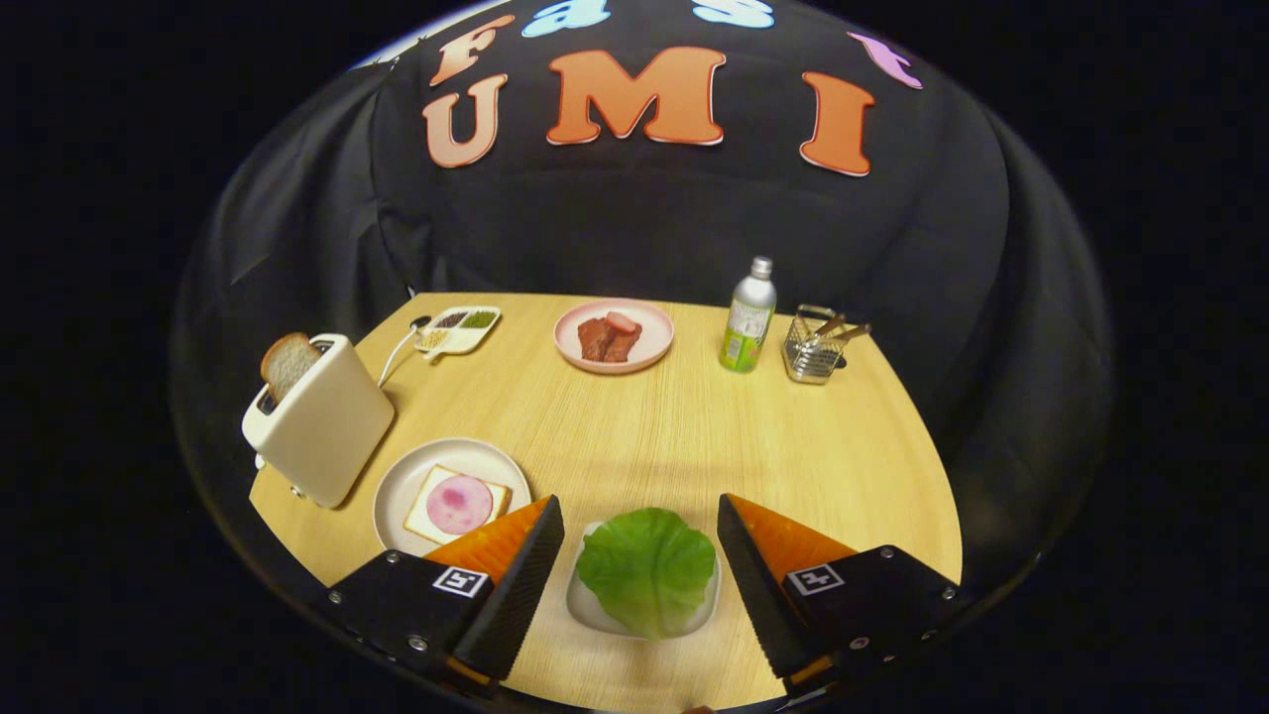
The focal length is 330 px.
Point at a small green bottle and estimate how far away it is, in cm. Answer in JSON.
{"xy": [755, 291], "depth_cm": 39.6}
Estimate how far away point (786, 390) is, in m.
0.456
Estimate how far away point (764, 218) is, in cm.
55.8
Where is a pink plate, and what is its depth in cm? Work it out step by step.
Pixel: (649, 348)
Opposite edges: (554, 336), (673, 336)
Size in the image = 673 − 554 = 119 px
Actual size ≈ 20.3 cm
Distance from the camera = focal length × actual size / size in the image = 330 × 20.3 / 119 = 56.3 cm
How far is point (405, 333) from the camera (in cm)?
58.1
